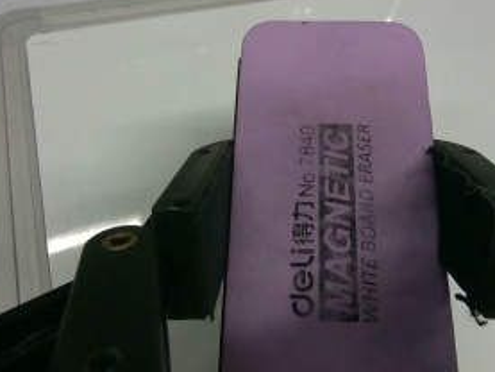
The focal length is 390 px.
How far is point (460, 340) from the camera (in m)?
0.159
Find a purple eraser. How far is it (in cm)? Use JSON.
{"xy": [338, 299], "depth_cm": 7.9}
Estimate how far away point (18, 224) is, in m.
0.153
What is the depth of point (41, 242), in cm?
15.1
